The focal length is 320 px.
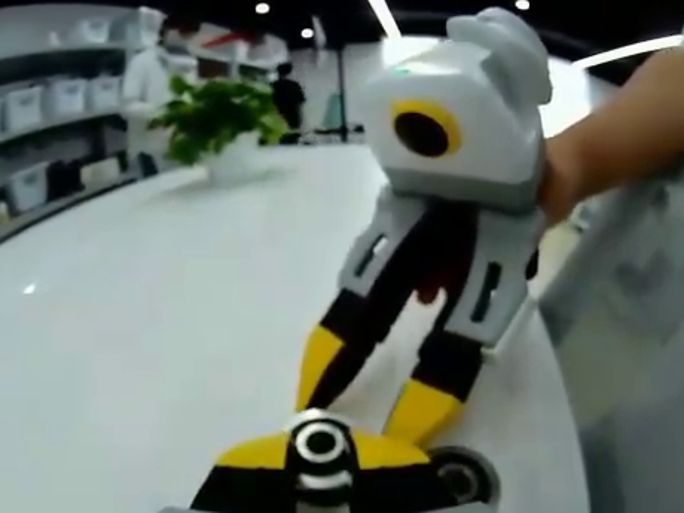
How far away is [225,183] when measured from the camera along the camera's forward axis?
76.0cm

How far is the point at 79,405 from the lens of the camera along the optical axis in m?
0.13

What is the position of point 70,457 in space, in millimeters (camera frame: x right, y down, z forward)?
(-147, 106, 98)

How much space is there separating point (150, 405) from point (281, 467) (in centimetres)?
11.8

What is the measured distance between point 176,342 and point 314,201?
0.38 metres

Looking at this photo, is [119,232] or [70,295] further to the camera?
[119,232]

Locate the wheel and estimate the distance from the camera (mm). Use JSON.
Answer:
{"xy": [318, 446], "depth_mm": 115}

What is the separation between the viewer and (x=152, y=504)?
0.294 feet

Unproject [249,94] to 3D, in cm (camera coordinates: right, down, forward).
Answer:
(-20.9, -39.0, 66.1)

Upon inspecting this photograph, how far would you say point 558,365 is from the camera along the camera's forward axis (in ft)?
0.57

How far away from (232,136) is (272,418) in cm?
68.5

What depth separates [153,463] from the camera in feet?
0.36

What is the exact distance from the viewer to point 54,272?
0.32 m

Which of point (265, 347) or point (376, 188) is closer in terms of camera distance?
point (265, 347)

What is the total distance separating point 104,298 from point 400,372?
11.31 inches

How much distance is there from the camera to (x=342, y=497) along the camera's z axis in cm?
10.0

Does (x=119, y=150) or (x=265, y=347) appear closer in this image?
(x=265, y=347)

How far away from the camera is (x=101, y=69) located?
1.69 m
